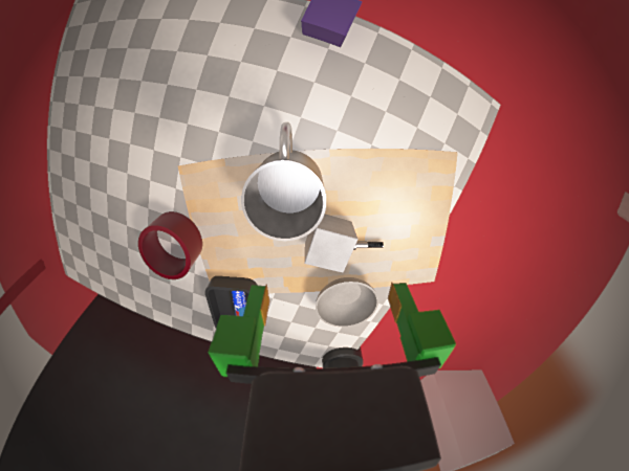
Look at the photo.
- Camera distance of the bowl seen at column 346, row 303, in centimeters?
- 40.7 cm.
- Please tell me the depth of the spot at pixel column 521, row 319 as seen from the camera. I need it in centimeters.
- 167.8 cm.
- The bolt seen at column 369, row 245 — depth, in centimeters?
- 34.5 cm.
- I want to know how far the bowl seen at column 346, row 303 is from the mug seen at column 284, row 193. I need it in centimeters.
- 21.5 cm.
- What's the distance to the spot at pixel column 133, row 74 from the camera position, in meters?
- 0.226 m.
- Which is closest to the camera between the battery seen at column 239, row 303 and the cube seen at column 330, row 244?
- The cube.
